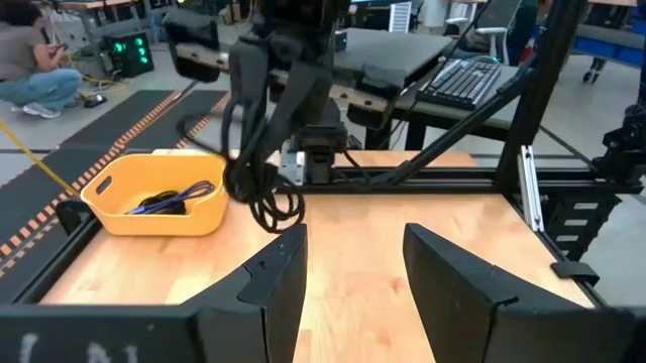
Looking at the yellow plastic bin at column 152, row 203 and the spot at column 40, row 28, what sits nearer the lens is the yellow plastic bin at column 152, row 203.
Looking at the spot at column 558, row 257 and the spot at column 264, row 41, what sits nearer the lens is the spot at column 264, row 41.
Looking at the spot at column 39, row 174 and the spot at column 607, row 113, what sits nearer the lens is the spot at column 39, row 174.
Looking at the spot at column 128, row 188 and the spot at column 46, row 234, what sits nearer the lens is the spot at column 128, row 188.
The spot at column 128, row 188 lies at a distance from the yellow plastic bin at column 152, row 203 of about 80 millimetres.
